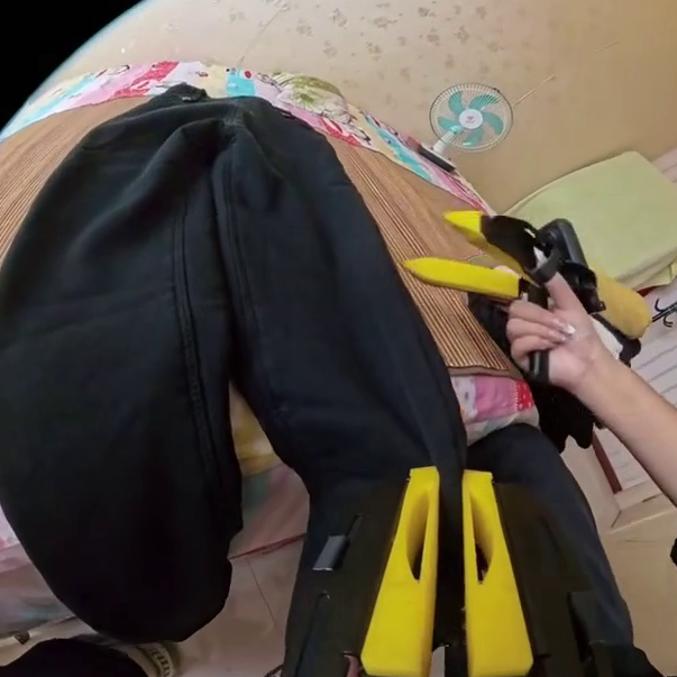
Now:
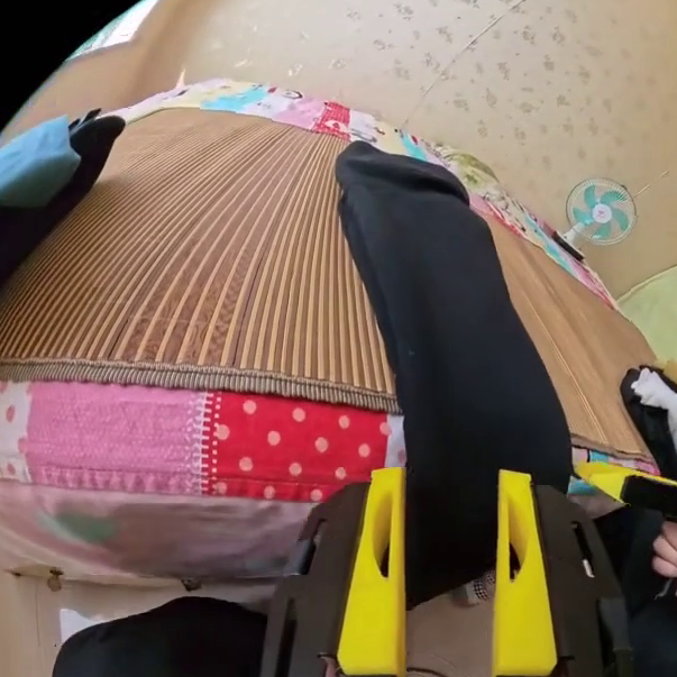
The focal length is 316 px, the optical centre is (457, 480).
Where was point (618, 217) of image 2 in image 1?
[490, 121]
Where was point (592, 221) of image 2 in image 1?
[460, 128]
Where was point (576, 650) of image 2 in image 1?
on the gripper
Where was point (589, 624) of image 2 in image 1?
on the gripper
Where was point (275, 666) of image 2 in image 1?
on the gripper
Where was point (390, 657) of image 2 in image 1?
on the gripper
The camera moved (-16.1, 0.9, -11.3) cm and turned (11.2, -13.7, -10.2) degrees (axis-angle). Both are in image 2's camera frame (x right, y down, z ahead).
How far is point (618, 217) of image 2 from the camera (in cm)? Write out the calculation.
Same point in image 1: (490, 121)
Lens distortion: too large to triangulate
Depth ≈ 101.6 cm
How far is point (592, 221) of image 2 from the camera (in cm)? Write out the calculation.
Same point in image 1: (460, 128)
Lens distortion: too large to triangulate
Depth ≈ 108.2 cm
